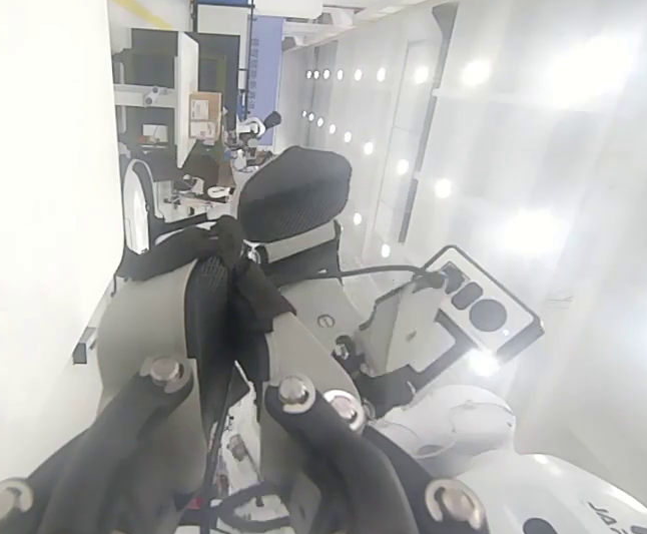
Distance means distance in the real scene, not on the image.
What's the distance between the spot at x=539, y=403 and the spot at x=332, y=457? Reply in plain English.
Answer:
Somewhere around 16.8 feet.
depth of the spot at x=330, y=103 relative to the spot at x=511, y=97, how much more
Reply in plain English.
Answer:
Estimated 5.5 feet.
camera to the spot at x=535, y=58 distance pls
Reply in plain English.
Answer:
Roughly 16.2 feet from the viewpoint.
